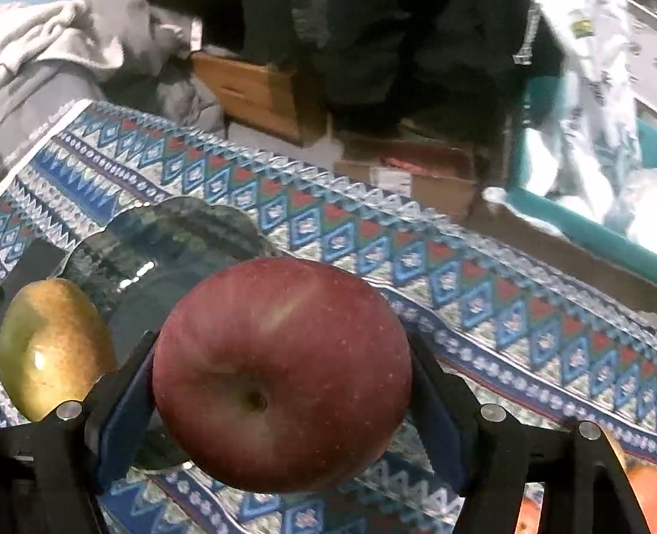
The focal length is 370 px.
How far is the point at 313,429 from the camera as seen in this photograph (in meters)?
0.077

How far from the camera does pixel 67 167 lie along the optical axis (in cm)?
39.5

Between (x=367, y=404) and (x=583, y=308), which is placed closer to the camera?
(x=367, y=404)

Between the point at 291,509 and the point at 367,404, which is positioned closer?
the point at 367,404

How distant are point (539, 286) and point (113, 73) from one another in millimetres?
701

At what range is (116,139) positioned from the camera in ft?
1.337

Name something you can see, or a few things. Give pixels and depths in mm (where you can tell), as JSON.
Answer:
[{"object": "teal bin", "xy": [612, 240]}, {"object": "red apple", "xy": [282, 377], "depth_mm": 77}]

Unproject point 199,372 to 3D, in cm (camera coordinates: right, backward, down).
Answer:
(-3.0, -8.1, 2.6)

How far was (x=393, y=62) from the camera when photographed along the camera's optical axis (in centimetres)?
44.4

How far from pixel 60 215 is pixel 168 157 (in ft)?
0.541

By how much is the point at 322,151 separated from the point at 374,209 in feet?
1.939

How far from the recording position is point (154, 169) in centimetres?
37.9

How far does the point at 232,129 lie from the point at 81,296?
2.903 ft

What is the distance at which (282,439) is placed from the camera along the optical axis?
7.7 centimetres

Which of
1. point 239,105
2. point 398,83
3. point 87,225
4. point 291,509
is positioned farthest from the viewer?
point 239,105

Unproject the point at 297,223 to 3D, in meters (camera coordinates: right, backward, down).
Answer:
(-0.028, -0.338, -0.040)

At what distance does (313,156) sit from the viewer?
866mm

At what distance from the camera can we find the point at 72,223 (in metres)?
0.363
